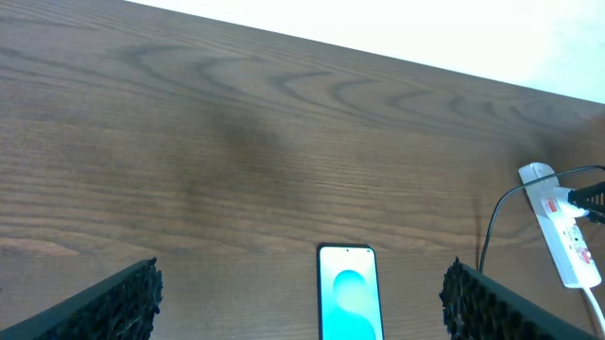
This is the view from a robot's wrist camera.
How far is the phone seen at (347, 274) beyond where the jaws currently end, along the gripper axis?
Estimated 20.3 cm.
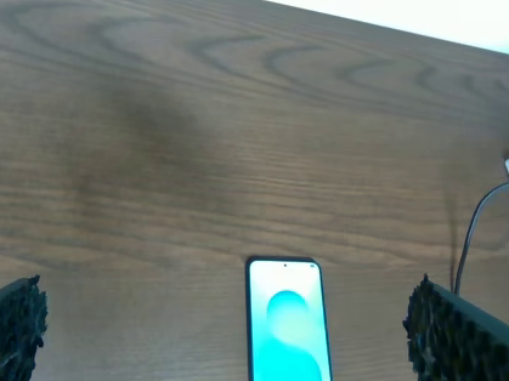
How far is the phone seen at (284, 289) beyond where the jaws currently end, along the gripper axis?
Estimated 20.7 cm.
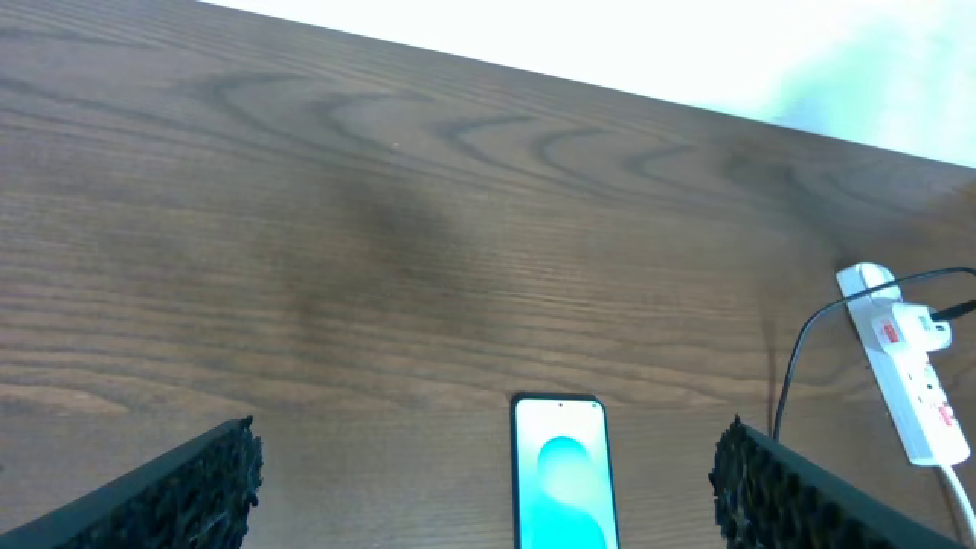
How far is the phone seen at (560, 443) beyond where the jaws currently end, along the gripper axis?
Estimated 20.3 cm.
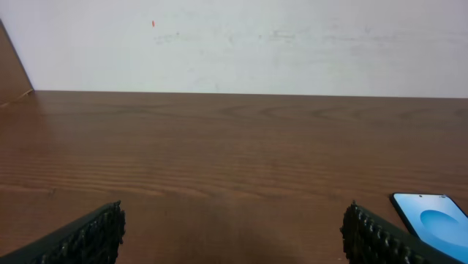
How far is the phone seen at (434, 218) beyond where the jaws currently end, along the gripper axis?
Estimated 13.9 cm.
